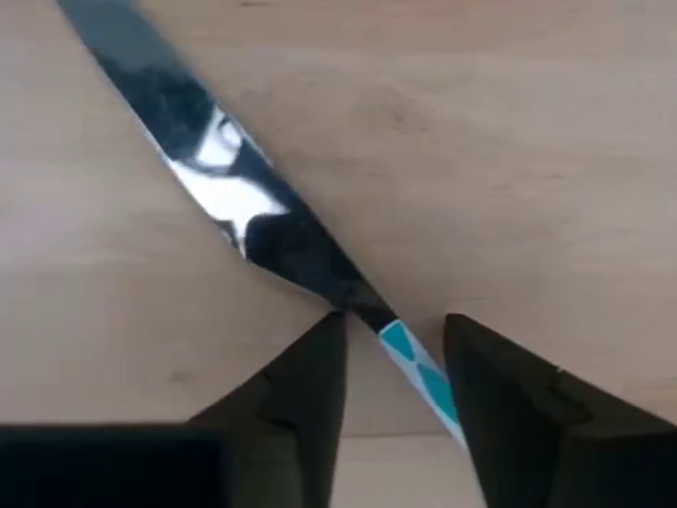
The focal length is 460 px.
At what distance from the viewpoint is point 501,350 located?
0.081 metres

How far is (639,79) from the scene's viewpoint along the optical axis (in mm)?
94

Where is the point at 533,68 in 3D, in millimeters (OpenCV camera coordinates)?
(41, -39, 93)

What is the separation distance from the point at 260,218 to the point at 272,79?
28 millimetres

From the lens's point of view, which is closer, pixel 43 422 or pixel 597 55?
pixel 597 55

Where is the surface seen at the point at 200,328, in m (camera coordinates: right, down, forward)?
(-0.031, 0.017, 0.105)

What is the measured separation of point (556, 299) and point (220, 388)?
83mm

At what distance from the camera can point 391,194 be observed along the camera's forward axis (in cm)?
9.9

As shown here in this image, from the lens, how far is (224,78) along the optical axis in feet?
0.298

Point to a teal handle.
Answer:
(419, 367)

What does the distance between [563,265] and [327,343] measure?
5.9 cm

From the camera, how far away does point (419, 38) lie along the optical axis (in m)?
0.092

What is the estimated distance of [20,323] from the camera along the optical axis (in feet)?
0.348

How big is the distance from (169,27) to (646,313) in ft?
0.405

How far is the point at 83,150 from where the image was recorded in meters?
0.093

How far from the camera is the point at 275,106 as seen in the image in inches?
3.63
